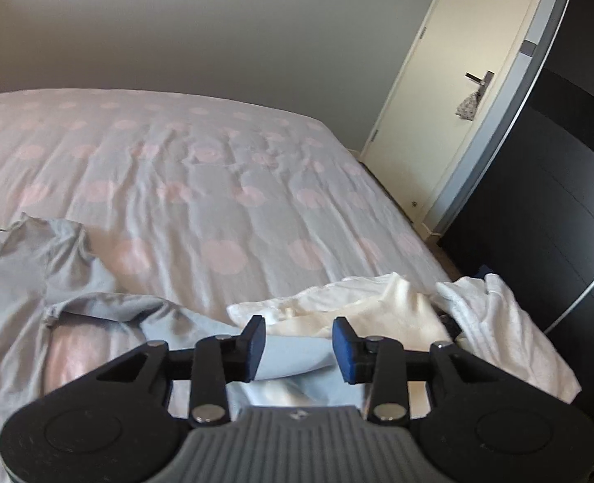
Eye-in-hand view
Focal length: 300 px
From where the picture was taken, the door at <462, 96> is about 147.0 cm away.
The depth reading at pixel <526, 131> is 116.4 cm.
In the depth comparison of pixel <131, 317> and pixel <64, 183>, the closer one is pixel <131, 317>.
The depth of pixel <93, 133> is 62.1 cm.
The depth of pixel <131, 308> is 31.1 cm.
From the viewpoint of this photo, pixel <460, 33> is 140.8 cm away.
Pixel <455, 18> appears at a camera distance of 141.1 cm.
